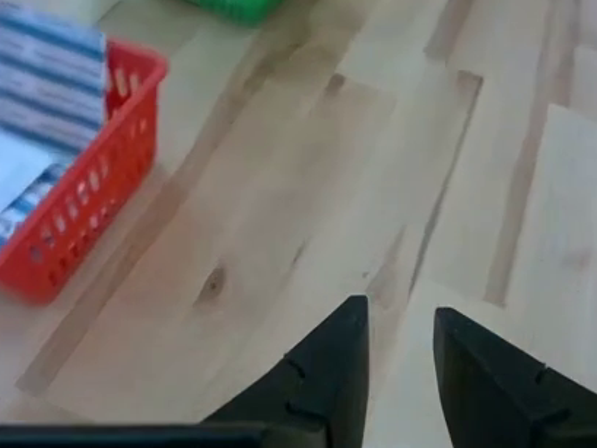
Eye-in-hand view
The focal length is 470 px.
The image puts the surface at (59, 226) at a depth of 186 mm.
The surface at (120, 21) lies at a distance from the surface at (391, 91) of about 170 mm.
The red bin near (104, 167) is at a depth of 199 mm.
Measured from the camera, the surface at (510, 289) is 216 mm away.
